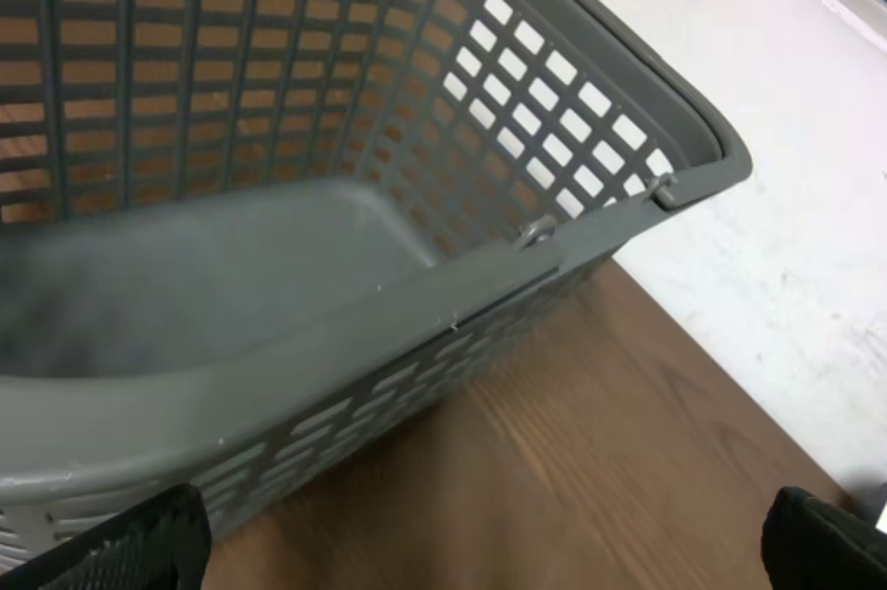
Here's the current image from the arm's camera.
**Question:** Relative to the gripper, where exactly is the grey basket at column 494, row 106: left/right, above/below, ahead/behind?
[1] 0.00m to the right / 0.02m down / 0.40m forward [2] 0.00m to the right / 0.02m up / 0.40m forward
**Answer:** [2]

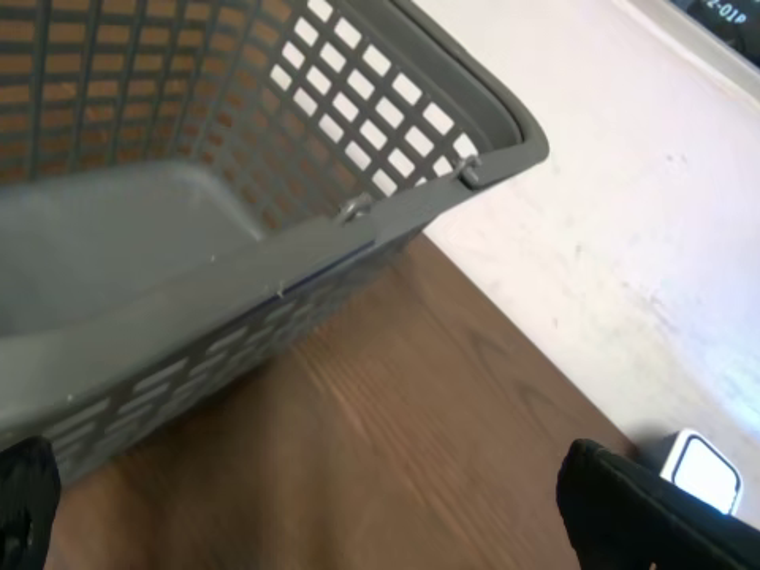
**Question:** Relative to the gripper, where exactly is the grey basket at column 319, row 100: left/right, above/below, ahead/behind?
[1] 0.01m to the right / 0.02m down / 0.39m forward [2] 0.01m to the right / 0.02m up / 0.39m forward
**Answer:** [2]

